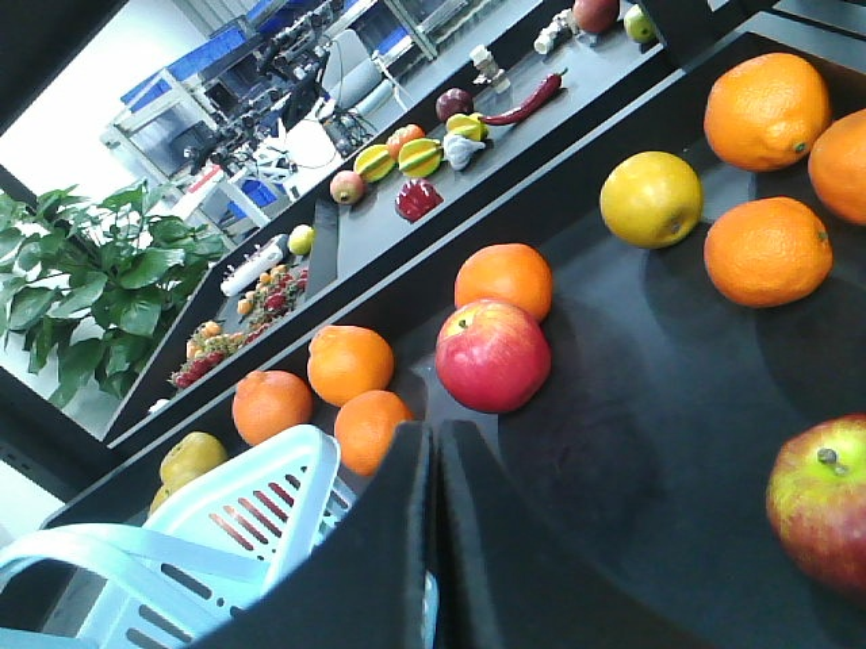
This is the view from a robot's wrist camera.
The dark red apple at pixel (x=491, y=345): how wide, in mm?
94 mm

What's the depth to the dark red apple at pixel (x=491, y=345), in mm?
528 mm

